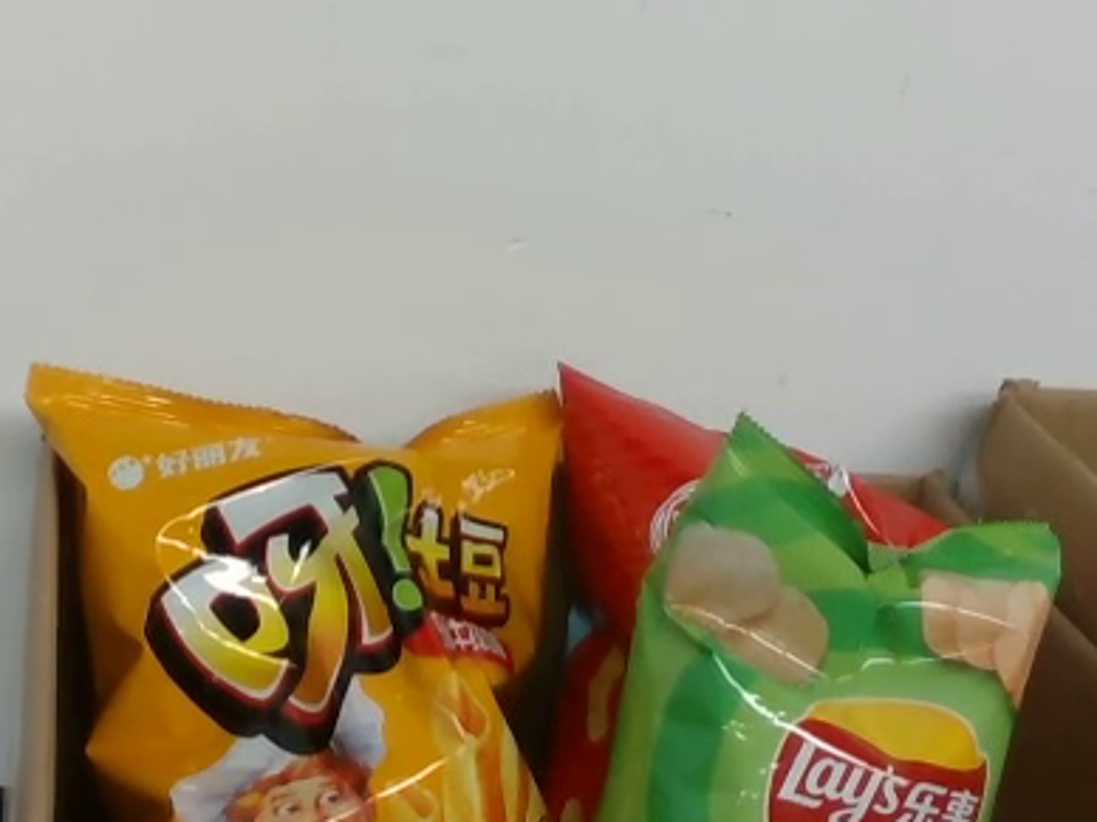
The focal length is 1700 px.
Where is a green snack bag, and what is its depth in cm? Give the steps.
Position in the image: (824, 682)
Edges: (636, 618), (1011, 727)
Size in the image = sqrt((1011 - 636)**2 + (727 - 618)**2) = 391 px
Real size ~ 11.0 cm
Depth = focal length * real size / size in the image = 1700 * 11.0 / 391 = 47.8 cm
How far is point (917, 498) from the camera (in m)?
0.619
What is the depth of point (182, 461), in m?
0.515
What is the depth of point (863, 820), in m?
0.460
